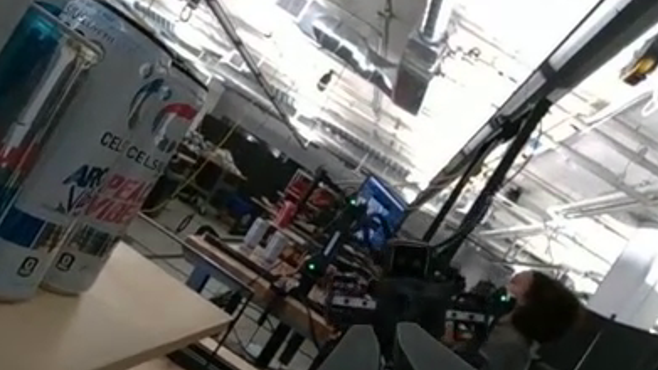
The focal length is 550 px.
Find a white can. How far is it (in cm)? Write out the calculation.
Pixel: (164, 110)
Endpoints: (60, 292), (181, 77)
Span in pixels = √((181 - 60)² + (292 - 77)²) = 247 px
Actual span ≈ 15.0 cm
Depth = focal length · actual span / span in pixels = 550 · 15.0 / 247 = 33.4 cm
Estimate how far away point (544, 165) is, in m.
4.936
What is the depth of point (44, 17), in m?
0.208
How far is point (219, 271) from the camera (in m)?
1.802
